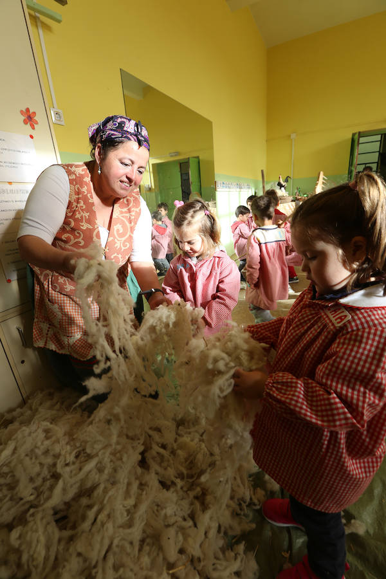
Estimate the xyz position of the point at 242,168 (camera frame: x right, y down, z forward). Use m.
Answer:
(0.94, -2.31, 4.97)

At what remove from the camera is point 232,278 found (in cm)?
146

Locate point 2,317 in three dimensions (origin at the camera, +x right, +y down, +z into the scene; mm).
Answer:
(-860, 126, 1175)

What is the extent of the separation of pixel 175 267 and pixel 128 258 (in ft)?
0.98

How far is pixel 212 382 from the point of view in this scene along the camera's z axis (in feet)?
2.35

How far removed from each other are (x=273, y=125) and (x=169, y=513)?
7.65 meters

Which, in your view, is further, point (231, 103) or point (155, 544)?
point (231, 103)

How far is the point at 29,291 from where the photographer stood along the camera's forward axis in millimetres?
1144

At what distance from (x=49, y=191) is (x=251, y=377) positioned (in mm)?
937

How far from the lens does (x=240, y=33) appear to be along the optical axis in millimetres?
4480

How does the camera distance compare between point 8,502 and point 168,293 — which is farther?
point 168,293

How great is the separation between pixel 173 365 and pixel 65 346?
526mm

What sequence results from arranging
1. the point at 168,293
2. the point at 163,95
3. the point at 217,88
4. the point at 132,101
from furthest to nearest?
the point at 217,88 > the point at 163,95 > the point at 132,101 > the point at 168,293

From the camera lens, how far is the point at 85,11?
5.13ft

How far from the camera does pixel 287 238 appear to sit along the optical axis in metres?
2.40

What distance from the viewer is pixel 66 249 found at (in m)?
1.03

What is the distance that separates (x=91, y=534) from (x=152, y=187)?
7.76ft

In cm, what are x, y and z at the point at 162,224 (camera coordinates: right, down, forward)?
(-32, -69, 275)

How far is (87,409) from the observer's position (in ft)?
4.36

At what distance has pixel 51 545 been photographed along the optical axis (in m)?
0.78

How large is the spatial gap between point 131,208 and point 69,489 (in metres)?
1.11

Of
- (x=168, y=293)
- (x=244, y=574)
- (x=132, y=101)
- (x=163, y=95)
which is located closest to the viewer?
(x=244, y=574)

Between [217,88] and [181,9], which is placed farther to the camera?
[217,88]
